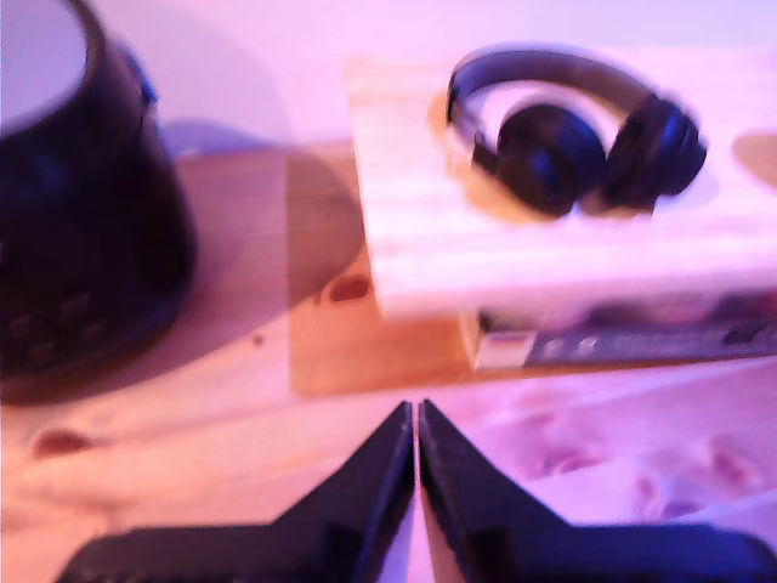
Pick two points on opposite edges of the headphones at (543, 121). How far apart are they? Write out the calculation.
Actual span ≈ 18.9 cm
Opposite edges: (451, 75), (682, 191)
Span in pixels = sqrt((682 - 451)^2 + (191 - 75)^2) = 258 px
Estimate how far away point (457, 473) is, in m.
0.09
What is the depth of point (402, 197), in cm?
36.8
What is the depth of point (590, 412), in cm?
43.5
